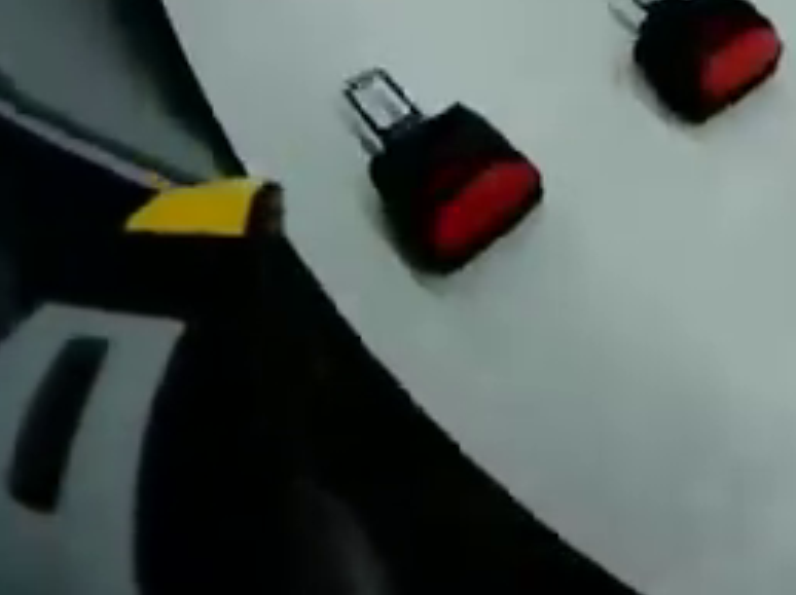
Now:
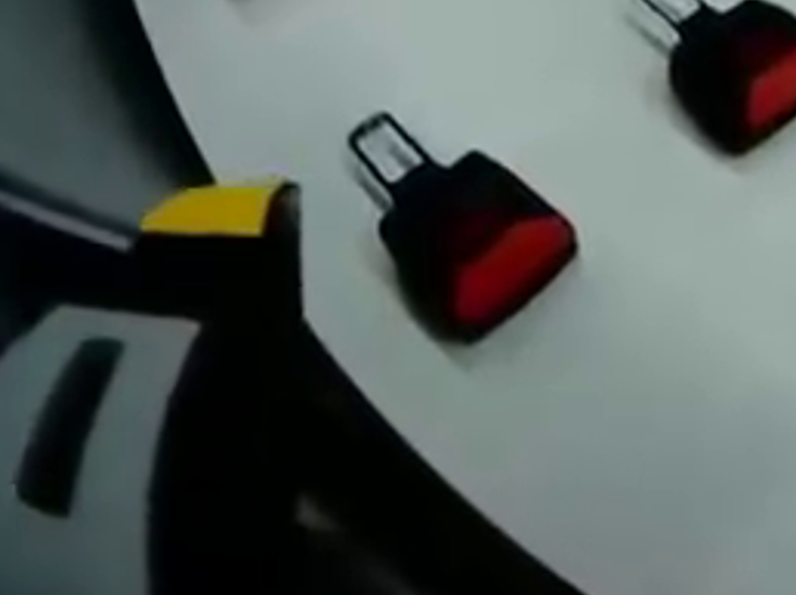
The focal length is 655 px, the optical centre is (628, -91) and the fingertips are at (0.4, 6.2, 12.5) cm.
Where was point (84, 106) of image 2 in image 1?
[102, 47]
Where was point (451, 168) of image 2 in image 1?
[436, 118]
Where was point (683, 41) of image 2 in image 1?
[649, 20]
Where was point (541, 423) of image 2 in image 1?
[508, 358]
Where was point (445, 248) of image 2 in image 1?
[427, 189]
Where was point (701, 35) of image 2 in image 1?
[666, 16]
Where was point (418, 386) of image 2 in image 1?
[395, 320]
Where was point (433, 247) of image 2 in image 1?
[416, 189]
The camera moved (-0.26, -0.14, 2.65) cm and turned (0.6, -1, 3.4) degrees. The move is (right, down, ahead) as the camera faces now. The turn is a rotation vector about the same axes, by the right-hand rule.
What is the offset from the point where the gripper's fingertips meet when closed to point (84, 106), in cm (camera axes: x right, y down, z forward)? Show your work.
In image 1: (102, 47)
Lens distortion: too large to triangulate
Depth ≈ 18.3 cm
Right of the camera ≈ -21.5 cm
Down from the camera ≈ 7.8 cm
From the fingertips = (right, down, depth) − fingertips = (-21.5, 7.8, 18.3) − (0.4, 6.2, 12.5) = (-21.9, 1.6, 5.8) cm
If I closed now, would that point be between the fingertips? no
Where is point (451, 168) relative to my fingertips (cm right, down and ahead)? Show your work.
In image 1: (436, 118)
Lens distortion: too large to triangulate
Depth ≈ 19.8 cm
Right of the camera ≈ -5.8 cm
Down from the camera ≈ 8.5 cm
From the fingertips = (right, down, depth) − fingertips = (-5.8, 8.5, 19.8) − (0.4, 6.2, 12.5) = (-6.2, 2.3, 7.3) cm
If I closed now, would that point be between the fingertips? no
